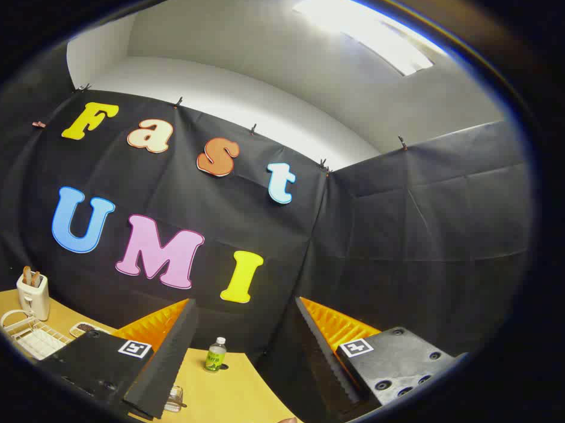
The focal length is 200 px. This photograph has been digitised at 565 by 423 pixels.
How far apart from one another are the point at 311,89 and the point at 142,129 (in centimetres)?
159.8

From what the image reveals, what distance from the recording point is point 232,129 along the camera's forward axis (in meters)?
1.030

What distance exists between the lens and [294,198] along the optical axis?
1.133 metres

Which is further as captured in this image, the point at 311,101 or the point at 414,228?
the point at 311,101

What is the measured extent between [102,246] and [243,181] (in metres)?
0.769

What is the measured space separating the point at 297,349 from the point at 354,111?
7.438 feet

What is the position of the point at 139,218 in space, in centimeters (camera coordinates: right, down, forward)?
(-58.9, 2.5, 66.4)

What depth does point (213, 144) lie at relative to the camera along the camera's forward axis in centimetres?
95.3

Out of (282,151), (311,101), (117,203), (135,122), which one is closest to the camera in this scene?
(117,203)

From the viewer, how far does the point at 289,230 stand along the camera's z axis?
1057 millimetres

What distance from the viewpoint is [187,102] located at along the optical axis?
1063 millimetres

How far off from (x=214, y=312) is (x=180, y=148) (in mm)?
918

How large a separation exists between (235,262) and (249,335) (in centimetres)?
45.3

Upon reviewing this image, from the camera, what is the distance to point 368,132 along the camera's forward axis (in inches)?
74.64

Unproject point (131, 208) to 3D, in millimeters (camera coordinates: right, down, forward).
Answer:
(-626, -23, 653)

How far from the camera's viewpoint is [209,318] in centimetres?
71.3

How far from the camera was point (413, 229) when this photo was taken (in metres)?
0.735

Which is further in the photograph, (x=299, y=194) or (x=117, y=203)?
(x=299, y=194)

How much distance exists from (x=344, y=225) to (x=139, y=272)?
40.78 inches

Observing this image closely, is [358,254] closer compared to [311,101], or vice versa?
[358,254]

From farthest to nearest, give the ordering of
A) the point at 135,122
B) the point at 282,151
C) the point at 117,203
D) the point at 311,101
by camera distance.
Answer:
1. the point at 311,101
2. the point at 282,151
3. the point at 135,122
4. the point at 117,203

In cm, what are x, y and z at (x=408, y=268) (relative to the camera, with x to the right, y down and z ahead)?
(53.9, 25.6, 66.8)

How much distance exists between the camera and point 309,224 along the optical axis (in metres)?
1.145
